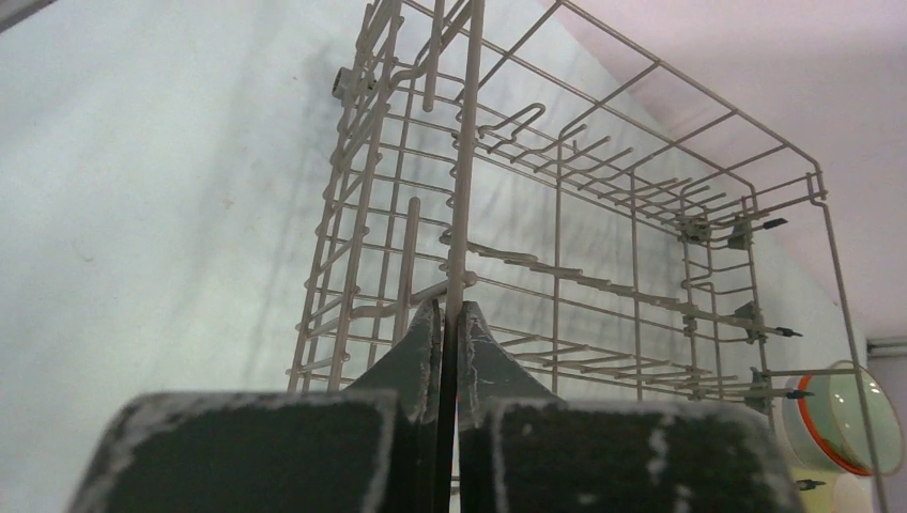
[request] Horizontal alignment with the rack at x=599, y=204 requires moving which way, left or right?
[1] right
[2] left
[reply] 1
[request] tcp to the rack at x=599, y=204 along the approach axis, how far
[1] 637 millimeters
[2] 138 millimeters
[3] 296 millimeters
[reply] 3
